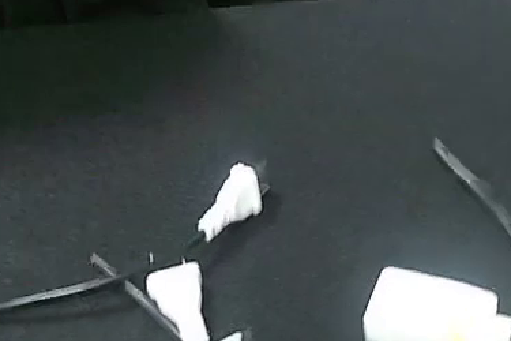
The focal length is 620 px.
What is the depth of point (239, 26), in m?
0.391
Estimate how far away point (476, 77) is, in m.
0.365
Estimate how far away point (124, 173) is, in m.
0.312
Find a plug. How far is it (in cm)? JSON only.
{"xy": [173, 287], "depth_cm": 26.3}
